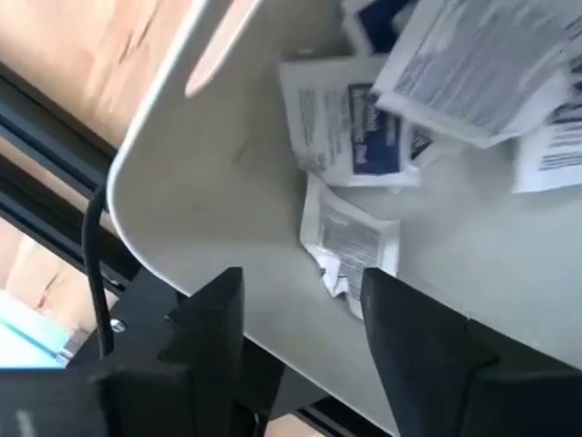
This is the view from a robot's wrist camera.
Work out which of the tray floor at x=209, y=182 and point x=393, y=220 is closer to the camera.
Answer:
The tray floor at x=209, y=182
What is the distance between the camera and the small white packet at x=348, y=243 (mm)?
Answer:
Roughly 159 mm
What's the straight distance from the small white packet at x=348, y=243 over to the tray floor at x=209, y=182 (mm)?
Answer:
Roughly 61 mm
how far away is point x=520, y=198 from the camera in this shot
I need it in mm.
Answer:
Roughly 155 mm
